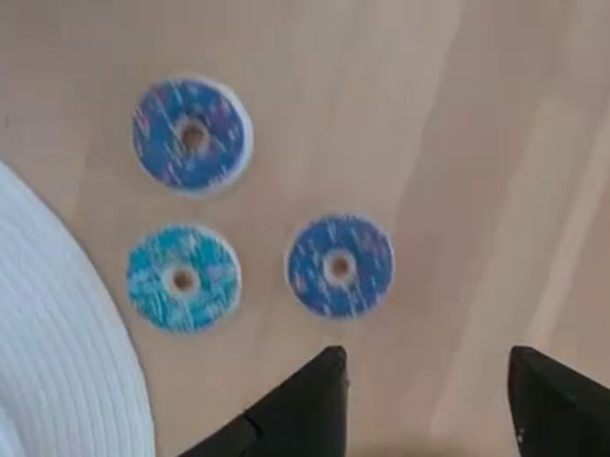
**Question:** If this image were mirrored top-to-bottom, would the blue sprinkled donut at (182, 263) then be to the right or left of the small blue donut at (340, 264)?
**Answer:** left

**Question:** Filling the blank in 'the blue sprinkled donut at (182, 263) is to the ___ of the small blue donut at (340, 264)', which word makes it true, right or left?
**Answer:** left

